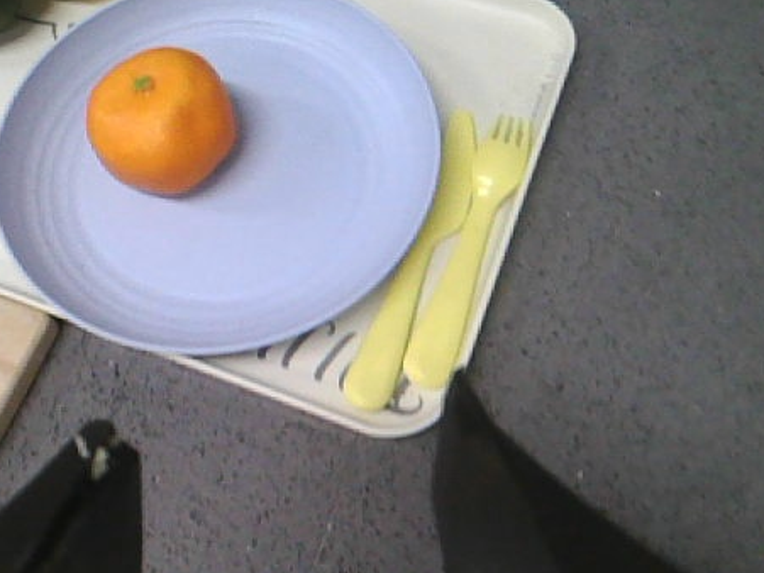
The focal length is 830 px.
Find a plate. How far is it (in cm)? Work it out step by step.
Location: (239, 265)
Edge pixels: (2, 235), (430, 92)
Span in pixels = sqrt((430 - 2)^2 + (235 - 92)^2) = 451 px
Real span ≈ 23.2 cm
Distance from the camera = focal length * real span / span in pixels = 830 * 23.2 / 451 = 42.7 cm
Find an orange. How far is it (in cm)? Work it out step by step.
Location: (160, 112)
Edge pixels: (110, 172), (213, 68)
Span in pixels = sqrt((213 - 110)^2 + (172 - 68)^2) = 146 px
Real span ≈ 7.1 cm
Distance from the camera = focal length * real span / span in pixels = 830 * 7.1 / 146 = 40.4 cm
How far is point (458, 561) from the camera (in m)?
0.105
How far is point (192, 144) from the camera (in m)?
0.397
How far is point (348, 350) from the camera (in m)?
0.398
